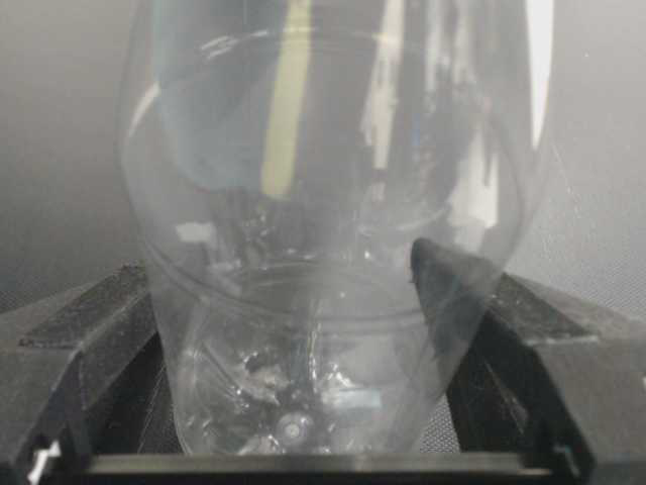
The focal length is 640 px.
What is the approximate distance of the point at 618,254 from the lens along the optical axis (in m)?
0.19

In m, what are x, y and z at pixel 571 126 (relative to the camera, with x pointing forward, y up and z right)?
(0.213, 0.037, 0.087)

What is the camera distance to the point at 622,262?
19.1cm

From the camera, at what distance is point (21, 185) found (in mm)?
188

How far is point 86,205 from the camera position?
18.6 cm

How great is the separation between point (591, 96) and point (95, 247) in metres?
0.17

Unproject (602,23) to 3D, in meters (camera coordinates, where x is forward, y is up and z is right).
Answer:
(0.232, 0.078, 0.106)

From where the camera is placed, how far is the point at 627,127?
0.701 ft

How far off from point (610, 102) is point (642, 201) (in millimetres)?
39

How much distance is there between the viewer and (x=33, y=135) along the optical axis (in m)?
0.20

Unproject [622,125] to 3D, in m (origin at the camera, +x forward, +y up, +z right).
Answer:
(0.214, 0.038, 0.104)

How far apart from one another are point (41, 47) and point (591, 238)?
7.32 inches

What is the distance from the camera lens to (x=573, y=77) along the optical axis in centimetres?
22.2

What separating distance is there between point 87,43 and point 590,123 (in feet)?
0.56

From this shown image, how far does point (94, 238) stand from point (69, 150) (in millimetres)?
34

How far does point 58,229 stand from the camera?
0.592 ft

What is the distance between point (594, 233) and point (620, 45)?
0.259 feet

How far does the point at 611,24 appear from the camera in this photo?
0.23m
